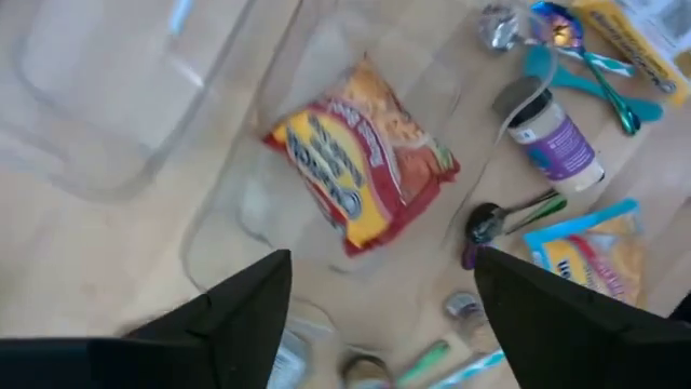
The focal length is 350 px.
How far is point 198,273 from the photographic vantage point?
0.324 metres

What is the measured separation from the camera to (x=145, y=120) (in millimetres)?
287

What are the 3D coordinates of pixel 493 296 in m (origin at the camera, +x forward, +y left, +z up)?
(0.095, -0.040, -0.027)

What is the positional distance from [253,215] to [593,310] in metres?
0.287

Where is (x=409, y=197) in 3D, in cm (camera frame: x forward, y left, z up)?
(25.4, -4.5, 0.1)

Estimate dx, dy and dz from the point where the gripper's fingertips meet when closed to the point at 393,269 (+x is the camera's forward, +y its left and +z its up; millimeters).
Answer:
(243, -36, -53)

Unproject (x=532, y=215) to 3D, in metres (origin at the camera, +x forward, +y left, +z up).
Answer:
(0.358, -0.190, -0.018)

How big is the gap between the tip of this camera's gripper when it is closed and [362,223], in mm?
147

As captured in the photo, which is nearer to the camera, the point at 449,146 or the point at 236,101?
the point at 236,101

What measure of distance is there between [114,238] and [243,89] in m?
0.173

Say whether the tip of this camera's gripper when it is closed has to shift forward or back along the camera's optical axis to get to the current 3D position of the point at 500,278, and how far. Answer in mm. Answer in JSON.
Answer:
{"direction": "back", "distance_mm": 19}

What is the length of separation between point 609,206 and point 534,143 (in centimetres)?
12.0

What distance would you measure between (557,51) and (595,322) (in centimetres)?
33.8

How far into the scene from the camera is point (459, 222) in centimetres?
35.2

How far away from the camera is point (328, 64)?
30.0cm

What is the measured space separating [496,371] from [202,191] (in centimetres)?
37.4

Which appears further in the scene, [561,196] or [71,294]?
[561,196]

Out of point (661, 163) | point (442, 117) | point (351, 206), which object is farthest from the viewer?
point (661, 163)

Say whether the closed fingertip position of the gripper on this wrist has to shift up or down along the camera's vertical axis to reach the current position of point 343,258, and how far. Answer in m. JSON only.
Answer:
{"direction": "down", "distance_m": 0.040}

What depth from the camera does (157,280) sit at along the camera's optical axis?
0.319 metres

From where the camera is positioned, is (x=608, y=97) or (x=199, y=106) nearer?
(x=199, y=106)

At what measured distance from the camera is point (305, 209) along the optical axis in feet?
1.067

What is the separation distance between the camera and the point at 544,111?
29.7 cm

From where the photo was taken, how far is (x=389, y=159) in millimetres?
248

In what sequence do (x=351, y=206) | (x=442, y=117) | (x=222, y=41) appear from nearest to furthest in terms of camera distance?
1. (x=351, y=206)
2. (x=222, y=41)
3. (x=442, y=117)

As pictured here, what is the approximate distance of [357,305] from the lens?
0.356m

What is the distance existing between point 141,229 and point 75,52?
0.489ft
